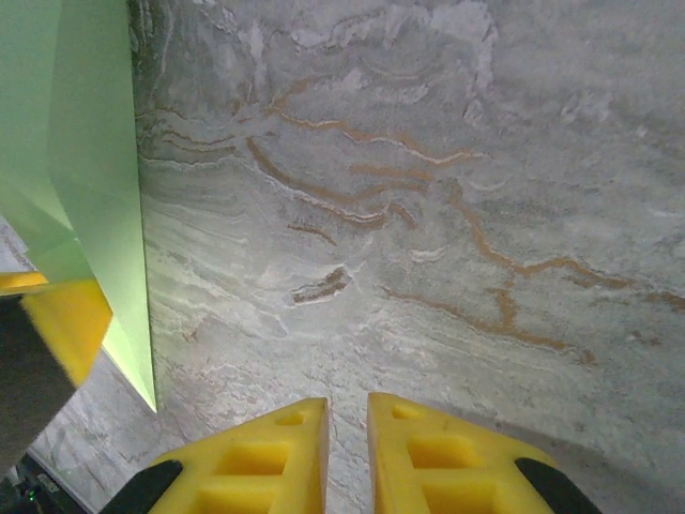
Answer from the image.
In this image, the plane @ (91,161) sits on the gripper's left.
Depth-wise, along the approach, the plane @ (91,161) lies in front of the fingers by 9 cm.
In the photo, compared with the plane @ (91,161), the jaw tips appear lower.
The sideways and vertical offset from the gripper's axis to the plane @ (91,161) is 9 cm to the left and 4 cm up.
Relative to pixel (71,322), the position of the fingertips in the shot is lower.
